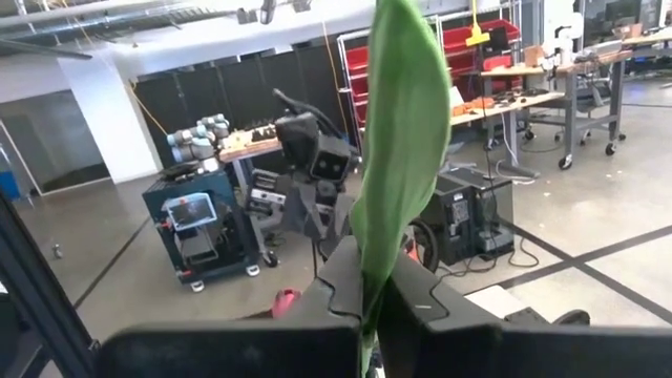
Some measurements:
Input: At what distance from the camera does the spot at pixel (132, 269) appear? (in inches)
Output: The camera is 124.6in from the spot at pixel (132, 269).
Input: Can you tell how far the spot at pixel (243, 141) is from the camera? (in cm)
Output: The depth is 273.2cm.
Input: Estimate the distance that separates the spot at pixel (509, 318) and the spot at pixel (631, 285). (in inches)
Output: I get 66.3in.
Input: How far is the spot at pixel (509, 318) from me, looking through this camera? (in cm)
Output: About 68.8cm from the camera.
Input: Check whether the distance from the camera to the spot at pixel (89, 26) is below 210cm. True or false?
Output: False
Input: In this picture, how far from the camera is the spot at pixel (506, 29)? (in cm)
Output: Maybe 403.8cm.
